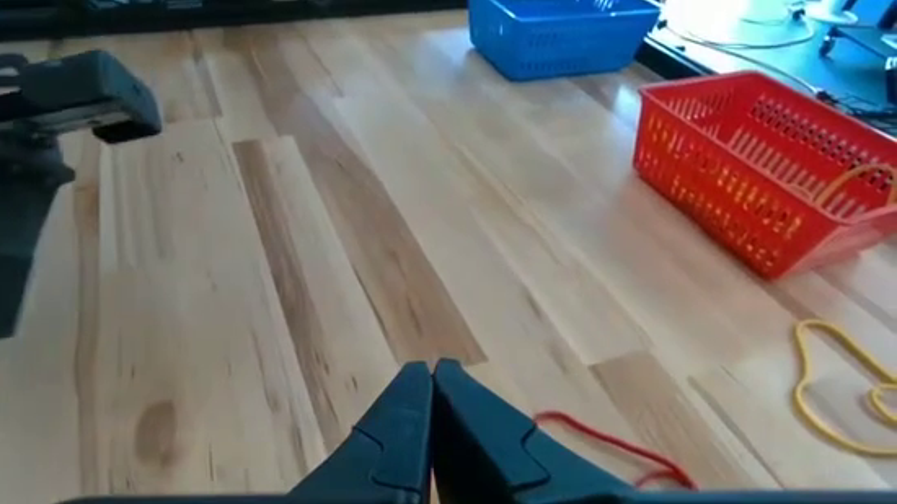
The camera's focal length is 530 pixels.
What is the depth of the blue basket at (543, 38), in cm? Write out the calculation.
Actual size ≈ 15.4 cm
Opposite edges: (472, 39), (643, 39)
Apparent size = 643 − 472 = 171 px
Depth = focal length × actual size / apparent size = 530 × 15.4 / 171 = 47.7 cm
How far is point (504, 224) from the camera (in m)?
0.334
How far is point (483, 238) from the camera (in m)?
0.322
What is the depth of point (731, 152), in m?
0.301
